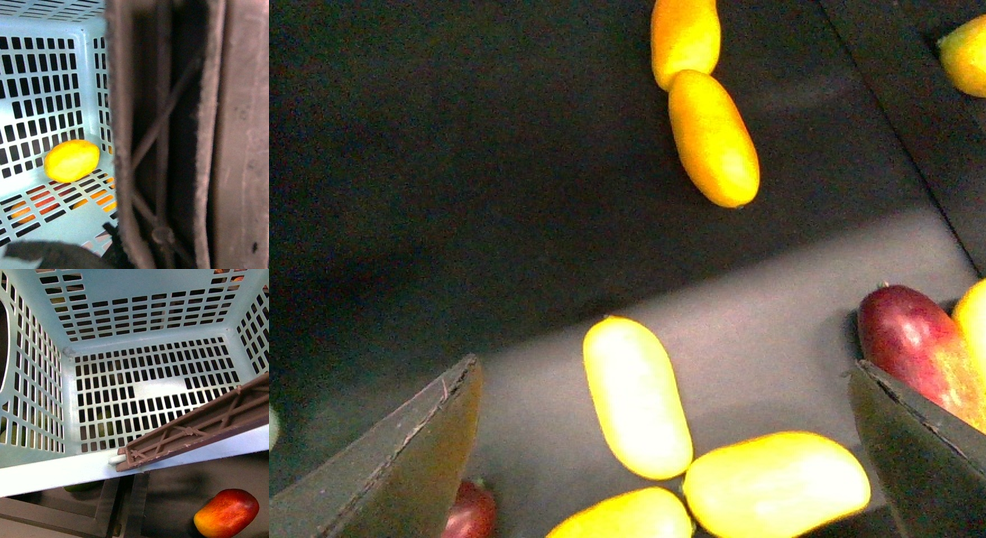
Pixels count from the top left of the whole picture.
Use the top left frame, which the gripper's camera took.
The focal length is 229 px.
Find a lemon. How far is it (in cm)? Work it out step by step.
Location: (72, 160)
Edge pixels: (44, 169), (99, 152)
Span in the image = √((99 − 44)² + (169 − 152)²) = 58 px
Real span ≈ 7.9 cm
Distance = focal length × real span ÷ span in the image = 229 × 7.9 ÷ 58 = 31.2 cm
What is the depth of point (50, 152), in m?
0.317
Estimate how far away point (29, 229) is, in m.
0.254
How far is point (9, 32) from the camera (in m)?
0.251
